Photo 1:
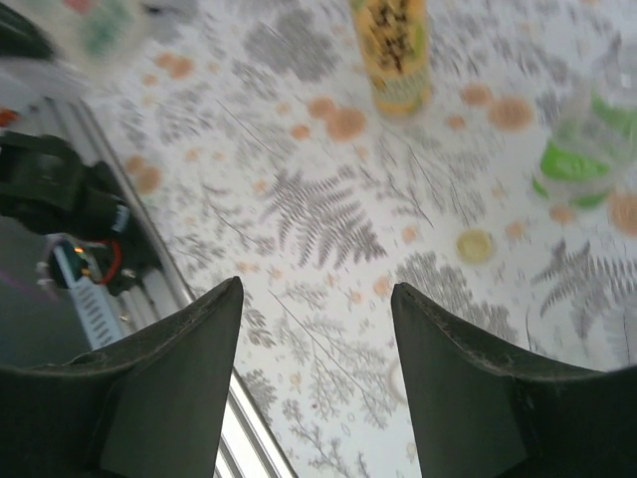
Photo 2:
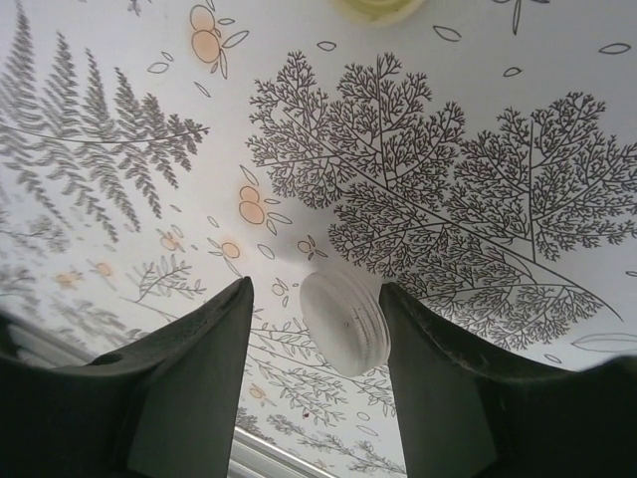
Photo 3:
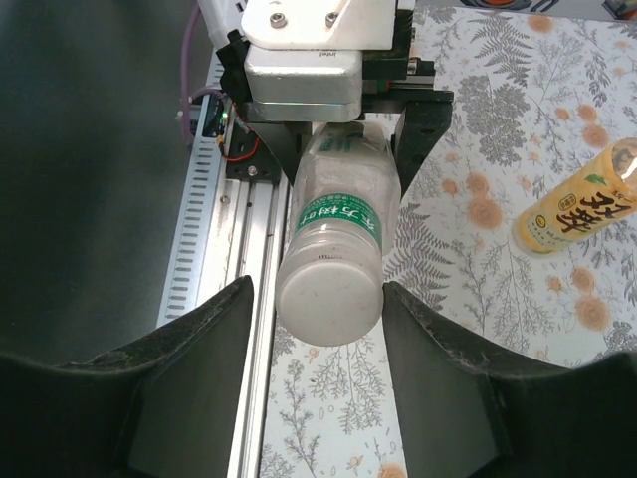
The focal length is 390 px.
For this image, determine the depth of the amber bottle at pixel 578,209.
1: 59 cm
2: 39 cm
2
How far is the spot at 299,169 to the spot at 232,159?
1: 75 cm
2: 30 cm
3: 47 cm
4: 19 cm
2
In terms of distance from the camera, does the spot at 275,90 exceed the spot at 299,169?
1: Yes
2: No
2
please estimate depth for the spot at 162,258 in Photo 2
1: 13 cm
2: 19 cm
2
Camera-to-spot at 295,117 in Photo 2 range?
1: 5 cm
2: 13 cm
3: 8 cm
2
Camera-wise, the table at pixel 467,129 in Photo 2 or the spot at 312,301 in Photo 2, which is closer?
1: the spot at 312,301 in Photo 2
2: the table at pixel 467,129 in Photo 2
2
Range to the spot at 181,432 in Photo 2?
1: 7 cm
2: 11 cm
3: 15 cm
1
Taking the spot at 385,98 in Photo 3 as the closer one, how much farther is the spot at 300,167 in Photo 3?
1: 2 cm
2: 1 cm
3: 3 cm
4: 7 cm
3
